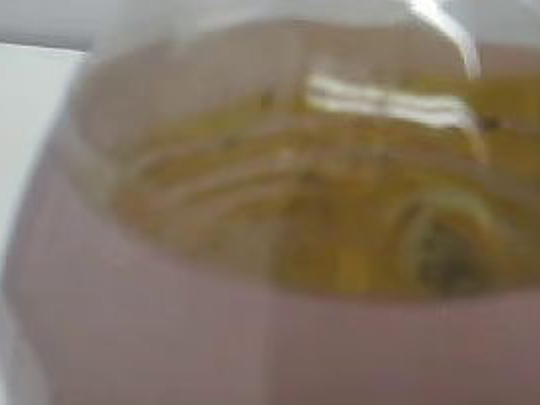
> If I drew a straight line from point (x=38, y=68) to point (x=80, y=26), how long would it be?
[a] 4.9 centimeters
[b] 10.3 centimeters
a
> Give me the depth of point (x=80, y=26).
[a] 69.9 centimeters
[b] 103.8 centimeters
a
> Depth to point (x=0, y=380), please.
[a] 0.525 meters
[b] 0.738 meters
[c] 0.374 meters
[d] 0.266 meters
c
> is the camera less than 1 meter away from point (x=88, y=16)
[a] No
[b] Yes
b
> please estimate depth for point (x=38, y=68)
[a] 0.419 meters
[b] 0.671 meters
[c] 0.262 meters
b
